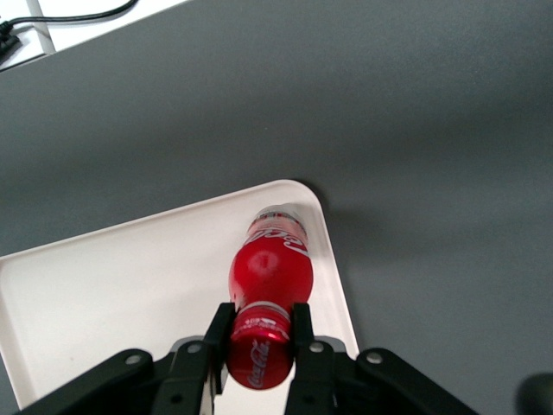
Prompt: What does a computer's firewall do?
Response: A firewall monitors network traffic and blocks connections that aren't allowed.

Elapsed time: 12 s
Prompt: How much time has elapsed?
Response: 12 seconds have elapsed.

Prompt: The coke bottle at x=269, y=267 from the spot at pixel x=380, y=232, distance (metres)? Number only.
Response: 0.165

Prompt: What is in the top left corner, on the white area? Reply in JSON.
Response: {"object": "black cable"}

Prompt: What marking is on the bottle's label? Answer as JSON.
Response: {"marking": "white cursive lettering"}

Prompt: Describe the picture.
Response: A black gripper is around a red bottle with white lettering, over a pale tray on a dark grey surface.

